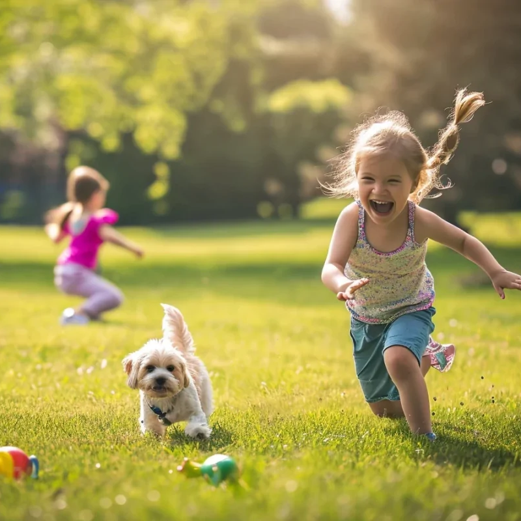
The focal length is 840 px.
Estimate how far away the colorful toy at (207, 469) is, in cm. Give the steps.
Edge pixels: (177, 471), (236, 463)
Actual span ≈ 27.3 cm
Span in pixels = √((236 - 177)² + (471 - 463)²) = 60 px
Depth = focal length × actual span / span in pixels = 840 × 27.3 / 60 = 382.2 cm
